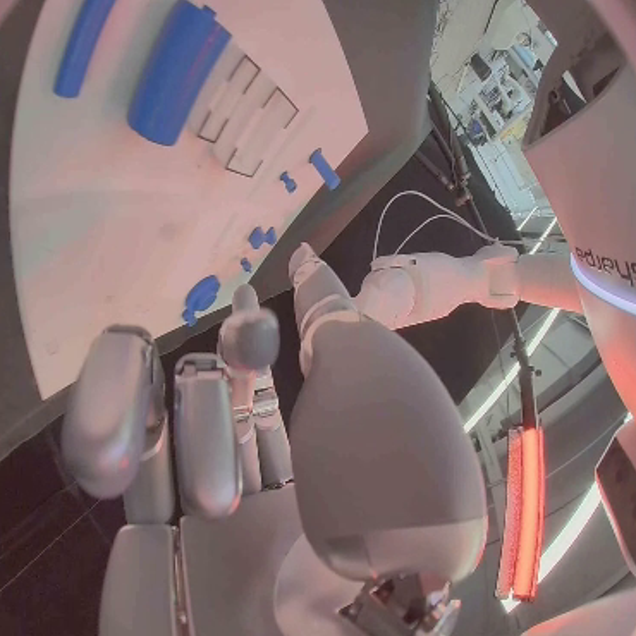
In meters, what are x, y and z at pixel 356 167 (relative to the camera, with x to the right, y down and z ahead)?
(0.079, -0.241, 0.430)

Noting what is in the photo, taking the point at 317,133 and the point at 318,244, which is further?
the point at 318,244

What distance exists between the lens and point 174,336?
37.3cm

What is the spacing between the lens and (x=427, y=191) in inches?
28.47

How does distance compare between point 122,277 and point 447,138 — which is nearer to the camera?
point 122,277

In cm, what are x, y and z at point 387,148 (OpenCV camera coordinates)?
(15.9, -30.8, 46.8)

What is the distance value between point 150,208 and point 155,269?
7.3 cm

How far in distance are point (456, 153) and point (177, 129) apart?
2.613 feet

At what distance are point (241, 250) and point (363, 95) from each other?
0.248m

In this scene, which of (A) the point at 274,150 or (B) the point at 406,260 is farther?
(B) the point at 406,260

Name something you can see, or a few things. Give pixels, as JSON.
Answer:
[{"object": "cylinder", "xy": [177, 74]}]

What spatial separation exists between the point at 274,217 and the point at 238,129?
0.613 ft

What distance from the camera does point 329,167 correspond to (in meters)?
0.271

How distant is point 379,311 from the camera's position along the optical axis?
0.361 m

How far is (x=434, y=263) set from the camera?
395 millimetres

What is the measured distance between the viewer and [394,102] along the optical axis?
31.3cm

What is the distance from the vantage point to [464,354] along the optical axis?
1.000 m

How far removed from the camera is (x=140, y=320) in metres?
0.247
